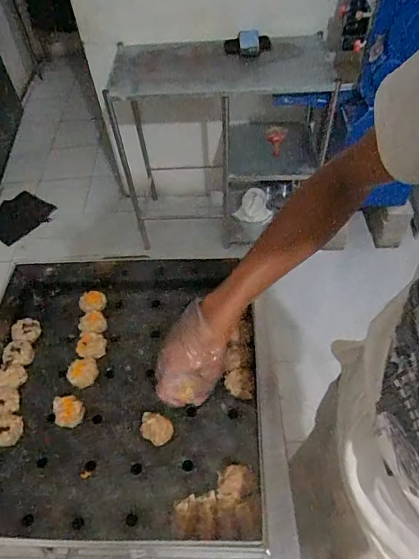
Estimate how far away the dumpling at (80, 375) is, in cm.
63.7
